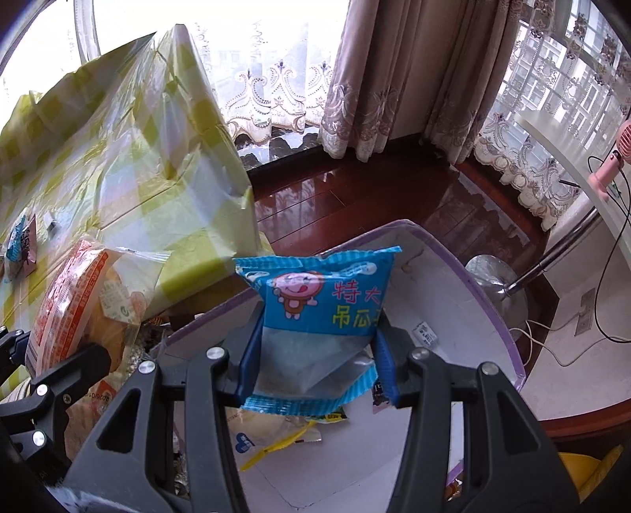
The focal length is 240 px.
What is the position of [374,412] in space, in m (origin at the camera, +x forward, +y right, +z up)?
(0.241, 0.067, -0.203)

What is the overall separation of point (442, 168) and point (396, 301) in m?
1.399

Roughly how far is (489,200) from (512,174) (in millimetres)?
291

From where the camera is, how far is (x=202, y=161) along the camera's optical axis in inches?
8.03

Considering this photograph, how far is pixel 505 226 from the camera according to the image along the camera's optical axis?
122.0 centimetres

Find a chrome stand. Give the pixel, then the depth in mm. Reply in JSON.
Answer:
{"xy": [497, 284], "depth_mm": 849}

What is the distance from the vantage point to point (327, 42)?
2.497 feet

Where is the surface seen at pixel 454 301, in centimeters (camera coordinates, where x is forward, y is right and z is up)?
(25.2, 16.1, -6.6)

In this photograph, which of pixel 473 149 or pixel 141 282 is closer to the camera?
pixel 141 282

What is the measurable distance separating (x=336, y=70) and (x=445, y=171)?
0.988 metres

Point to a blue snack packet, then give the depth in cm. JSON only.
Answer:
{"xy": [319, 300], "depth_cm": 9.1}

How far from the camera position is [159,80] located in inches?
8.76

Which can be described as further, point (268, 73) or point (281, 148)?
point (281, 148)

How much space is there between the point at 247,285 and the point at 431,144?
5.129 feet

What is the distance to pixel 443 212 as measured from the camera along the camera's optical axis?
1176 millimetres

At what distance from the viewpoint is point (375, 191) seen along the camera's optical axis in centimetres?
115.3

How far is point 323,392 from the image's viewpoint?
0.095 meters

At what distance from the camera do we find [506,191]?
1.164 meters

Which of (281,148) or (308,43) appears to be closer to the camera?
(308,43)
